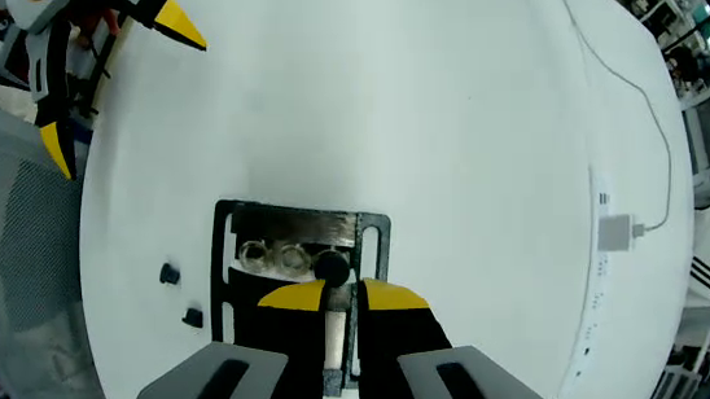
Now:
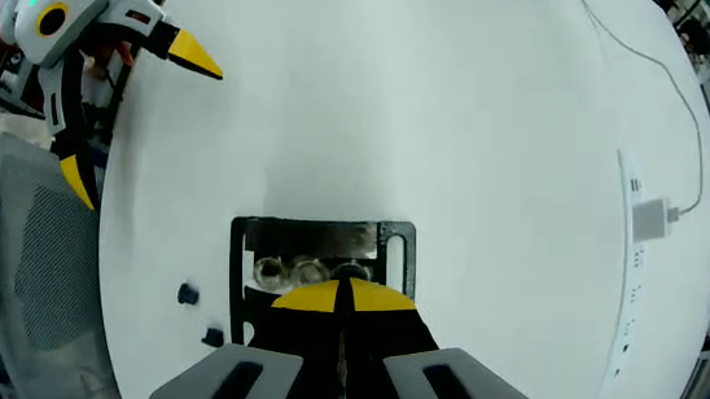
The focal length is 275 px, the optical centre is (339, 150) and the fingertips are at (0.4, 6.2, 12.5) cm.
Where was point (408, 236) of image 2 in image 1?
[383, 228]
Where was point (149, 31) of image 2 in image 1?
out of view
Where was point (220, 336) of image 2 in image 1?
[200, 317]
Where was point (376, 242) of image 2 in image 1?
[354, 232]
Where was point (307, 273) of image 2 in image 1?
[289, 258]
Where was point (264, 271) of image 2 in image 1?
[249, 253]
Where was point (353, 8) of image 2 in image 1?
[345, 1]
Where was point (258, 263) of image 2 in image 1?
[243, 246]
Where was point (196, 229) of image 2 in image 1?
[178, 210]
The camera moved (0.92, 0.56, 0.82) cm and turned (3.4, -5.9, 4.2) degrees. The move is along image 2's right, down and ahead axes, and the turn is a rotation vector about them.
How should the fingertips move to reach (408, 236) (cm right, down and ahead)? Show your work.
Same point in image 1: (383, 228)
Lens distortion: too large to triangulate
Depth ≈ 18.1 cm
Right of the camera ≈ 4.8 cm
Down from the camera ≈ 6.0 cm
Offset = (right, down, depth) − fingertips = (4.8, 6.0, 18.1) − (0.4, 6.2, 12.5) = (4.4, -0.2, 5.6) cm
Is that point where the fingertips would close? no
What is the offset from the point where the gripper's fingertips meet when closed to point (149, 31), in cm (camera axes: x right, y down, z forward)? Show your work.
Same point in image 1: out of view, so can't triangulate
Depth ≈ 15.2 cm
Right of the camera ≈ -13.9 cm
Down from the camera ≈ -8.7 cm
Offset = (right, down, depth) − fingertips = (-13.9, -8.7, 15.2) − (0.4, 6.2, 12.5) = (-14.3, -14.9, 2.7) cm
Is that point where the fingertips would close? no
